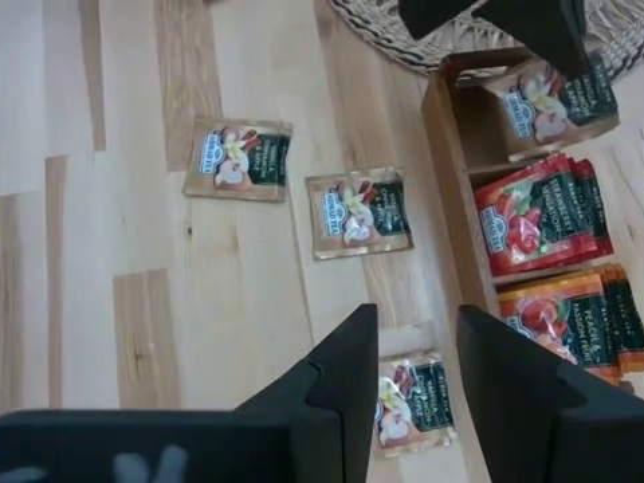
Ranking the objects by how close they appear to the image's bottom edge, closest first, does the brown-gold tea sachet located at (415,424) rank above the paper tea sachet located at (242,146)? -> yes
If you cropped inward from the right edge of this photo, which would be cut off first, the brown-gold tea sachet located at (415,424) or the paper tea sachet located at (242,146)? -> the brown-gold tea sachet
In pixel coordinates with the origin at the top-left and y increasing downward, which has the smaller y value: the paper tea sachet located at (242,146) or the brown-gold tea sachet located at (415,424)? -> the paper tea sachet
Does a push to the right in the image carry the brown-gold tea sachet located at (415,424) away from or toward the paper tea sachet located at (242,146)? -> away from
